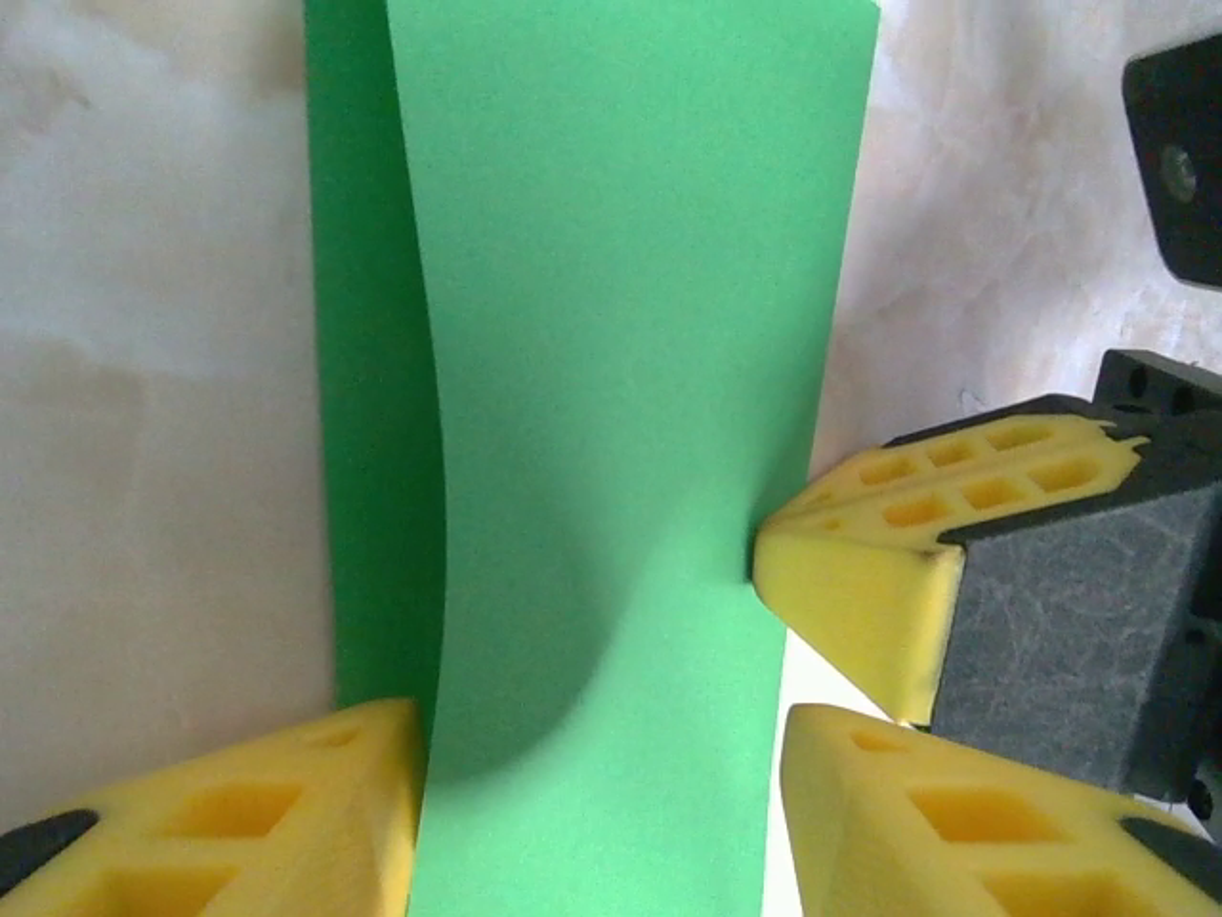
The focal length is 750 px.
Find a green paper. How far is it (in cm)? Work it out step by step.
Position in the image: (375, 344)
Edges: (318, 367), (433, 361)
Span in pixels = √((433 - 318)² + (367 - 361)²) = 115 px
Real span ≈ 1.4 cm
Depth = focal length × real span / span in pixels = 750 × 1.4 / 115 = 9.1 cm
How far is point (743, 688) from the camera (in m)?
0.153
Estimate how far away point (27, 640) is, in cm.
7.2
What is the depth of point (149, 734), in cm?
8.1
